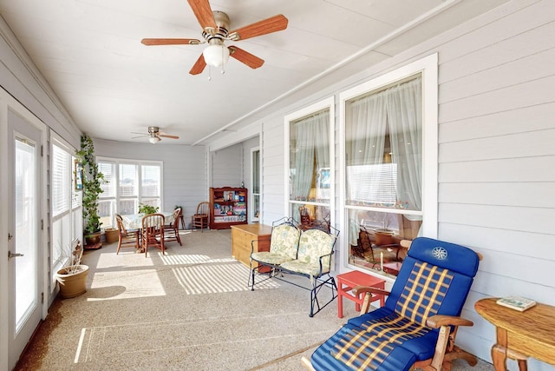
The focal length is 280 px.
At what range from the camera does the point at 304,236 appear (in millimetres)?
3764

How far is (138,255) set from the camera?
5719 mm

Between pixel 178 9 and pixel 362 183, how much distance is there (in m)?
2.54

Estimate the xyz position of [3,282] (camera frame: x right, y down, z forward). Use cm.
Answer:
(-203, 72, 207)

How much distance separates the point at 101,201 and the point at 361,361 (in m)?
8.04

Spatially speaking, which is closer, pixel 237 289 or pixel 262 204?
pixel 237 289

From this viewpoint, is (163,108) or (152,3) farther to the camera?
(163,108)

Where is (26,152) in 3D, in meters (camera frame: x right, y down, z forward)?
(-2.42, -0.32, 2.69)

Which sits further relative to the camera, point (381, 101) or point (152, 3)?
point (381, 101)

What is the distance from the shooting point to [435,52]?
8.38 feet

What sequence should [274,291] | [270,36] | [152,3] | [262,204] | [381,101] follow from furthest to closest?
[262,204] > [274,291] > [381,101] > [270,36] > [152,3]

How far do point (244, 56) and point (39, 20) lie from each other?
161cm

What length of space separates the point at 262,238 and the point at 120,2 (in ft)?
10.9

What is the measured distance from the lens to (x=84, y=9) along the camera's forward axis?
6.79ft

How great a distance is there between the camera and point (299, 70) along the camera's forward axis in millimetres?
3266

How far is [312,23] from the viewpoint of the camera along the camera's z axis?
2307 mm

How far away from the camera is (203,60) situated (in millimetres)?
2371

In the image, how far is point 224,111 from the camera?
16.5 feet

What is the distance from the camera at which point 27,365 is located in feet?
7.39

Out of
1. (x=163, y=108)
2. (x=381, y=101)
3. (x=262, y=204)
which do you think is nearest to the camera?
(x=381, y=101)

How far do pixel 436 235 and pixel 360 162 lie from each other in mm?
1195

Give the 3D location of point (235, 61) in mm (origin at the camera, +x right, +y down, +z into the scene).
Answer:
(-446, -1315, 2961)

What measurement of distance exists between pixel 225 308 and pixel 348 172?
2.21 meters
